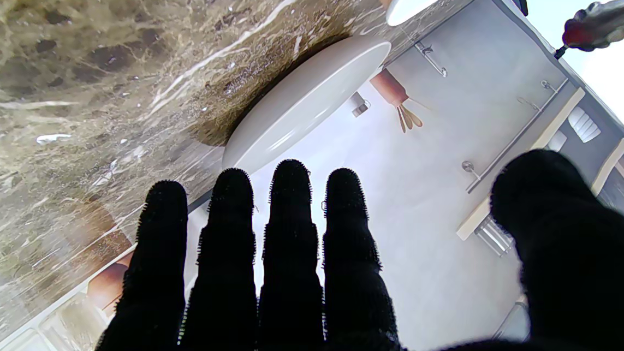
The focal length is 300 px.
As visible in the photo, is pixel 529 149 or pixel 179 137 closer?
pixel 179 137

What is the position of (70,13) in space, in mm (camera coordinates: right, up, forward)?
(-80, 54, 92)

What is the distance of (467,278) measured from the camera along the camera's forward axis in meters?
0.699

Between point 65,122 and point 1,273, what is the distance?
0.642ft

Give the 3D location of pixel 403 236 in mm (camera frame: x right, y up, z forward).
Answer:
(212, -141, 714)

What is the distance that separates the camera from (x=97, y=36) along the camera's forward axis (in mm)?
107

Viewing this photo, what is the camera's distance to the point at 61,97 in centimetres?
11.8

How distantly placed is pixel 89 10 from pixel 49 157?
0.304 ft

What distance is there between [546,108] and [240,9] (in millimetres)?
954

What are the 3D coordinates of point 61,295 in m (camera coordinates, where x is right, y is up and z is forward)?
(-0.385, -0.184, 0.428)

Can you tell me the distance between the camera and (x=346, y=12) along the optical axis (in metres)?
0.258

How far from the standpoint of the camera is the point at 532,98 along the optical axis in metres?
0.835

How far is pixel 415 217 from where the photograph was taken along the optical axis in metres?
0.727

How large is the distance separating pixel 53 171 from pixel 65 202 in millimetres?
54

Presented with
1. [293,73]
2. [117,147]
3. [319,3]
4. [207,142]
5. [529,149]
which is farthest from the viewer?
[529,149]

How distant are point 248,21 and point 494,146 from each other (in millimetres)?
797

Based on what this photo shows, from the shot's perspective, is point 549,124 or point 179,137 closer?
point 179,137

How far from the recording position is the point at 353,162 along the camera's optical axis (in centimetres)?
74.1

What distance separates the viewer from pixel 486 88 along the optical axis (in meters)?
0.828

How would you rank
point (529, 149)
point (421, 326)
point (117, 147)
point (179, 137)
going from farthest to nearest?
point (529, 149), point (421, 326), point (179, 137), point (117, 147)

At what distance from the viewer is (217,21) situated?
146 mm

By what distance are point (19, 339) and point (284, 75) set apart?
614 mm

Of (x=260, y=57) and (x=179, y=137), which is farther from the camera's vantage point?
(x=179, y=137)
